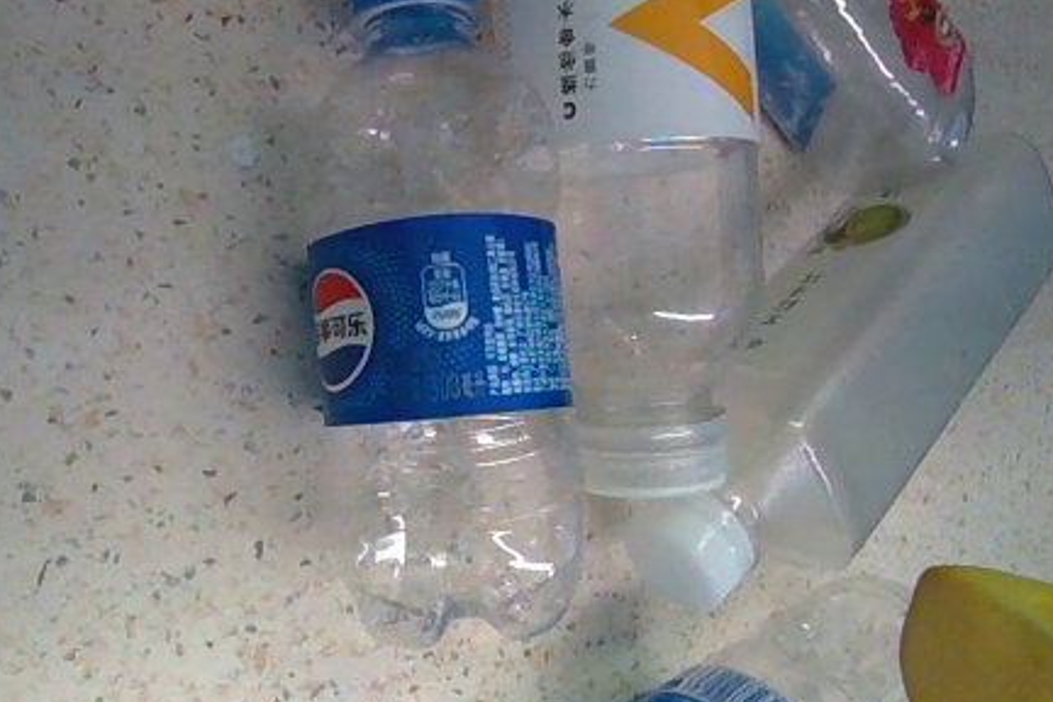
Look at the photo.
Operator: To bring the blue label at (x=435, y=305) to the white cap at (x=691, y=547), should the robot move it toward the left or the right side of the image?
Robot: right
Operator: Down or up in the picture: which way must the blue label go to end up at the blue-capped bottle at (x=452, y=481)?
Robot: down
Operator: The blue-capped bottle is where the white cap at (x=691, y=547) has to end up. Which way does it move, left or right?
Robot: left
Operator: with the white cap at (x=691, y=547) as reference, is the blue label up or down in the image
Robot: up
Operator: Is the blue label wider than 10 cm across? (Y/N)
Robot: N
